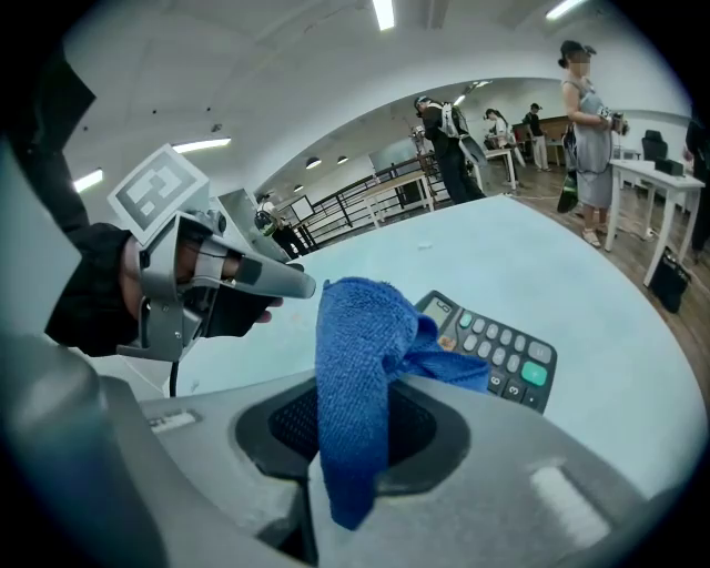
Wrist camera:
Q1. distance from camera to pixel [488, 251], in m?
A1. Roughly 0.242 metres.

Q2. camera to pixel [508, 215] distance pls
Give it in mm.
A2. Roughly 297 millimetres.

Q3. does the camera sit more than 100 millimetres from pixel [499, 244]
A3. Yes.

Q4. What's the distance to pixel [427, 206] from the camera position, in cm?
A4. Roughly 290.7 centimetres.

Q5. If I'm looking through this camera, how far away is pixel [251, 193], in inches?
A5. Roughly 137.4 inches.

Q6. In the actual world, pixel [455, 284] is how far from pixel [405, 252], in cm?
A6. Roughly 16.4 centimetres.

